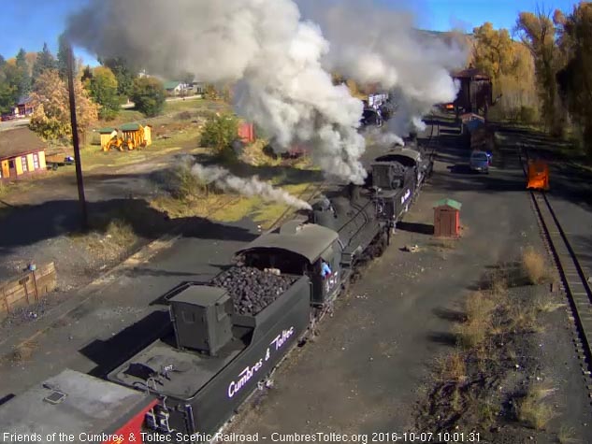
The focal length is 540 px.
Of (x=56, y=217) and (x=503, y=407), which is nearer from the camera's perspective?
(x=503, y=407)

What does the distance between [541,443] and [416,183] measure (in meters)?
19.4

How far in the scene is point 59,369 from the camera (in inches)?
528

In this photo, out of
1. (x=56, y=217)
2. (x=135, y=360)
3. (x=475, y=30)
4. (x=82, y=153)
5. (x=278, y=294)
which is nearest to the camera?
(x=135, y=360)

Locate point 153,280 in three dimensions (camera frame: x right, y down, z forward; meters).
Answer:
(-4.97, 2.06, 18.83)

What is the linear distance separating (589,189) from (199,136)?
118ft

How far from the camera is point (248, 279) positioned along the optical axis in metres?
12.6

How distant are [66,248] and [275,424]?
1430 cm

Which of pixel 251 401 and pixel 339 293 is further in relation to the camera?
pixel 339 293

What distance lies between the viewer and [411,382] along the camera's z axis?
12.6 meters

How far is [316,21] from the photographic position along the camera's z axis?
66.5 ft

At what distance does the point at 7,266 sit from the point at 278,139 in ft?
36.5

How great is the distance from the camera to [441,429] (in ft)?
35.3

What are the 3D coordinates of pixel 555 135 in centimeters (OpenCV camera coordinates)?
(2565, -861, 5328)

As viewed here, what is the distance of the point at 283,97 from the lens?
17922mm

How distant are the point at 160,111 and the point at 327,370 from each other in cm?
6778

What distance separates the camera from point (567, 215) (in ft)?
85.8

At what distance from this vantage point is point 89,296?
693 inches

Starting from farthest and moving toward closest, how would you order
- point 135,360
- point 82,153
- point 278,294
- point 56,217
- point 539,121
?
point 539,121
point 82,153
point 56,217
point 278,294
point 135,360

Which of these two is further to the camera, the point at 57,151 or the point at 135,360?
the point at 57,151

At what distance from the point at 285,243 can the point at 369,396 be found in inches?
167

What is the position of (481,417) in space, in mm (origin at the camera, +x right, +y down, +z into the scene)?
(3780, 3990, 10984)

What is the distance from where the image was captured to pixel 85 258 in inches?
833
